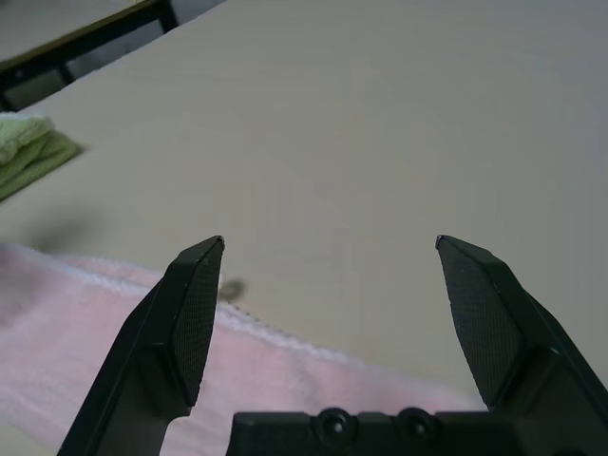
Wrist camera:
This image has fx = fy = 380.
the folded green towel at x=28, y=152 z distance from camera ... 427 mm
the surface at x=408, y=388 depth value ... 211 mm
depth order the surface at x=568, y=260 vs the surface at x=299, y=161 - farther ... the surface at x=299, y=161
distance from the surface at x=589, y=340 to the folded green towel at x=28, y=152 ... 547 mm
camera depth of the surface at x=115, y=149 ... 438 mm
